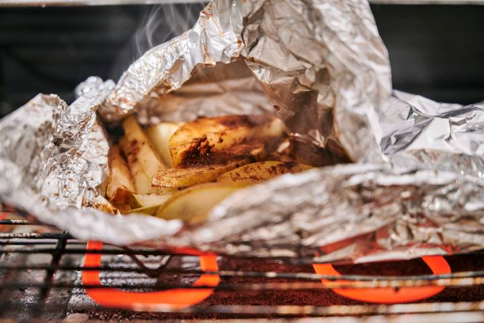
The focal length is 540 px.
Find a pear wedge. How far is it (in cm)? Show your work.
Location: (218, 135)
Opposite edges: (170, 147), (279, 120)
Size in pixels = √((279 - 170)² + (147 - 120)²) = 112 px
True size ≈ 8.0 cm
Depth = focal length × true size / size in pixels = 540 × 8.0 / 112 = 38.6 cm
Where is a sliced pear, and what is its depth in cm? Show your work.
Location: (212, 165)
Opposite edges: (154, 186), (272, 145)
Size in pixels = √((272 - 154)² + (186 - 145)²) = 125 px
True size ≈ 8.3 cm
Depth = focal length × true size / size in pixels = 540 × 8.3 / 125 = 35.9 cm
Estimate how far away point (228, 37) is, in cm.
35.6
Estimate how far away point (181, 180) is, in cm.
34.4
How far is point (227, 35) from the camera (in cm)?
35.6
